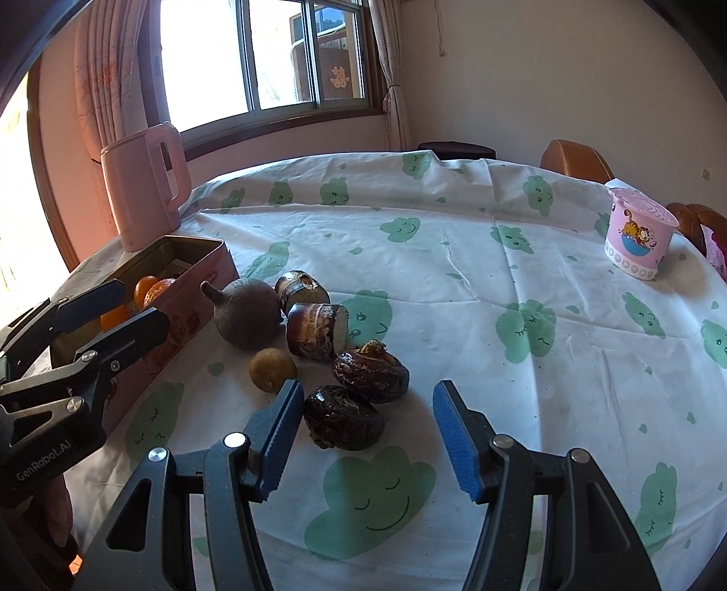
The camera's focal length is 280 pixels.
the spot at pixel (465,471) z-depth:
0.070m.
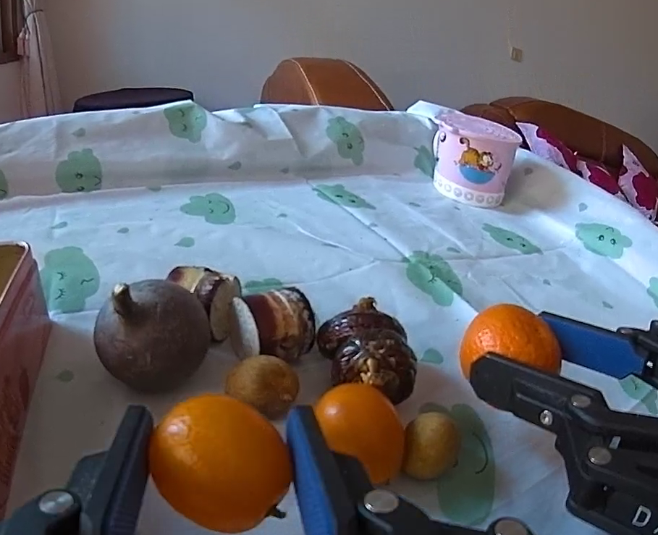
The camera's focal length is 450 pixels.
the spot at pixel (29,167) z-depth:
0.328m.
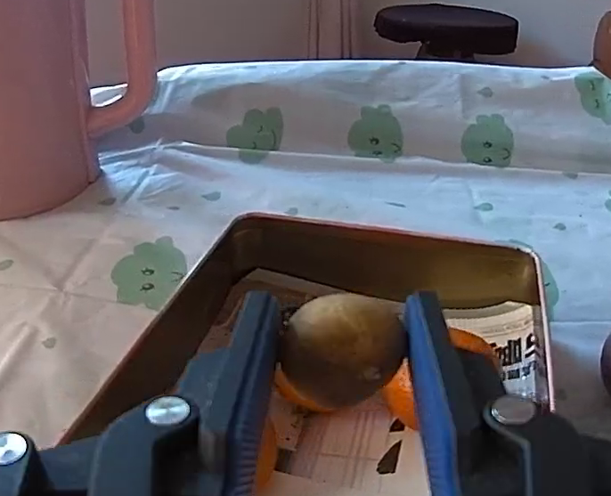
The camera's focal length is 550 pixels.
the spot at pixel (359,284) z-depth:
0.280m.
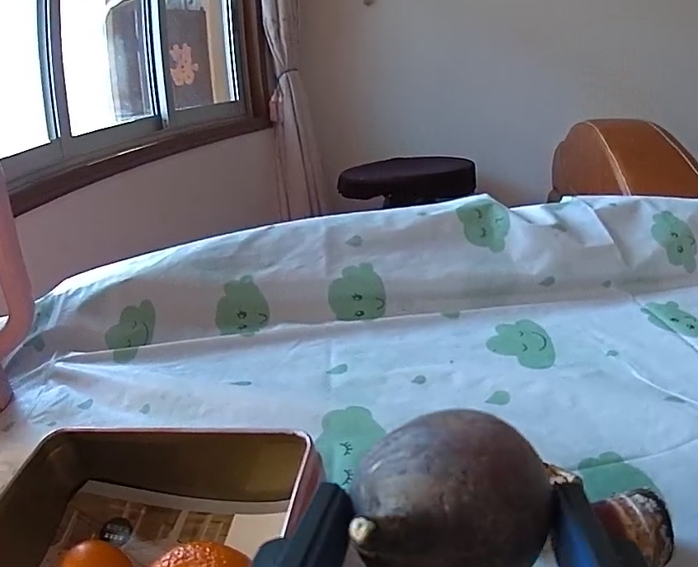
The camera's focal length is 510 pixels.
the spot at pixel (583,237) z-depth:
0.390m.
